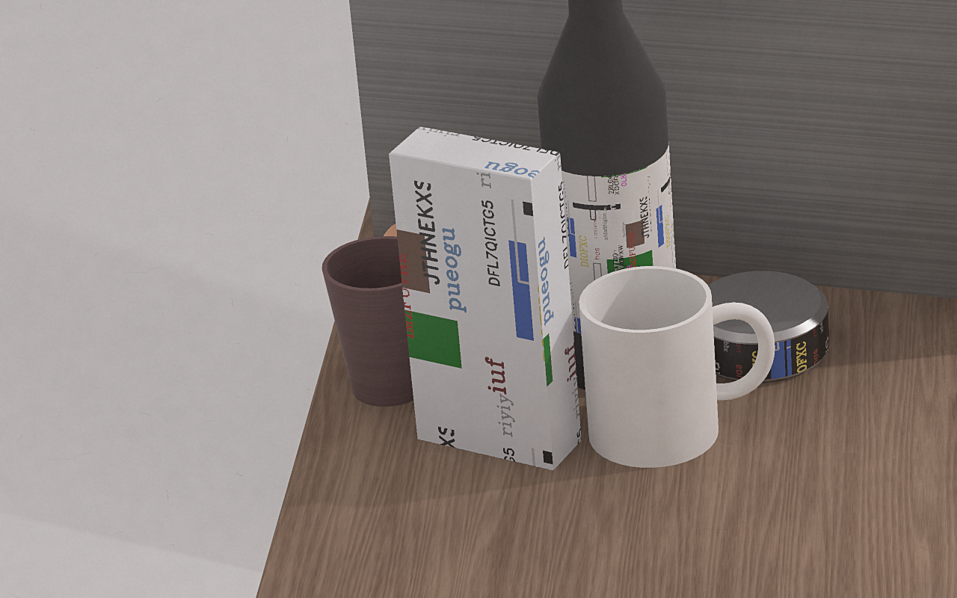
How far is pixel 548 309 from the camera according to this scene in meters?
2.060

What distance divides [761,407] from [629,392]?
0.110 meters

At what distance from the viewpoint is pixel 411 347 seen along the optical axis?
211.4cm

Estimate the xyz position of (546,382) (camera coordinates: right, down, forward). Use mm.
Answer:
(40, 48, 2076)

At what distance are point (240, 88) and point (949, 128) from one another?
215.9cm

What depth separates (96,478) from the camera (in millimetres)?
3532

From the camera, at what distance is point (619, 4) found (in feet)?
6.827

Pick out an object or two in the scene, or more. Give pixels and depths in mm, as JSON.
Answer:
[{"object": "box", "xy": [487, 296], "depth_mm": 2067}, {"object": "cup", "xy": [371, 318], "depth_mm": 2145}]

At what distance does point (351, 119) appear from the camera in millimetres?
4168

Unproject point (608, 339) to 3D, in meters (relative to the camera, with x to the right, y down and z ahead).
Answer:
(0.075, 0.024, 2.067)

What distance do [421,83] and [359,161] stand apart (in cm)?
179.1

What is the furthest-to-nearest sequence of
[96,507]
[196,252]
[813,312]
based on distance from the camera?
1. [196,252]
2. [96,507]
3. [813,312]

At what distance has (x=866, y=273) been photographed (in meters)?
2.255

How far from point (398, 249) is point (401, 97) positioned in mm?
149

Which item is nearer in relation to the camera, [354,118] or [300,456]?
[300,456]

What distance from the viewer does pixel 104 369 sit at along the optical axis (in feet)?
12.186

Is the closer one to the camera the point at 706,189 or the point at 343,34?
the point at 706,189

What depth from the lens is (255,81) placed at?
4.275 meters
